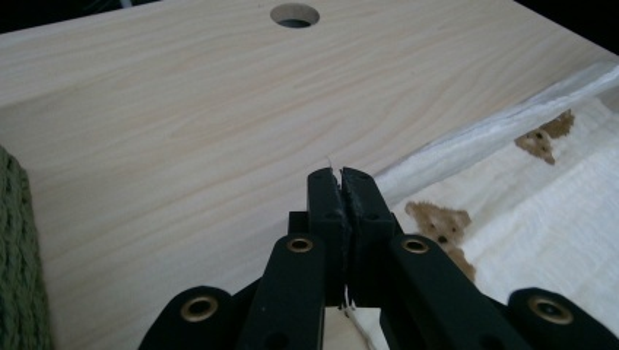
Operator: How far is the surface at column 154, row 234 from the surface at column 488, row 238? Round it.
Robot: Approximately 0.19 metres.
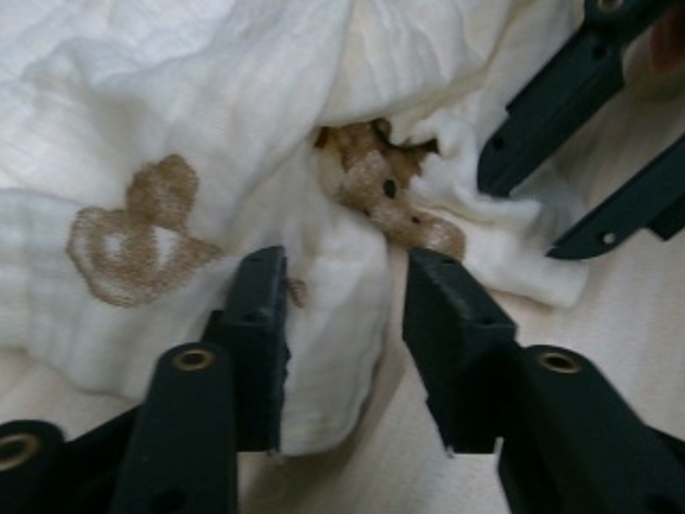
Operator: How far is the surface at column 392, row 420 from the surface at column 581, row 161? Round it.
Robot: Approximately 0.10 metres.
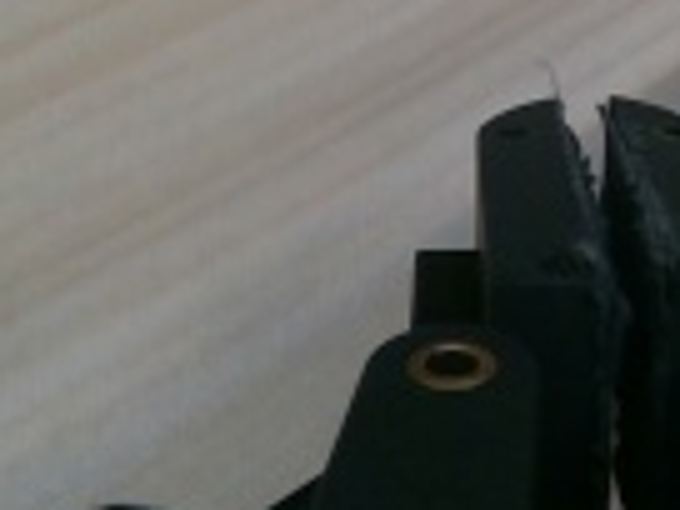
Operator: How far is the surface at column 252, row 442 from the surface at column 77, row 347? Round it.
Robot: Approximately 0.03 metres.
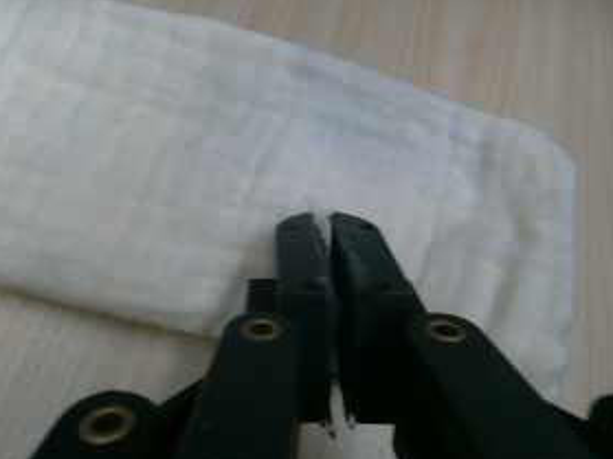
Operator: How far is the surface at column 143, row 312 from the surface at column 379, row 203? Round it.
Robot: Approximately 0.06 metres.
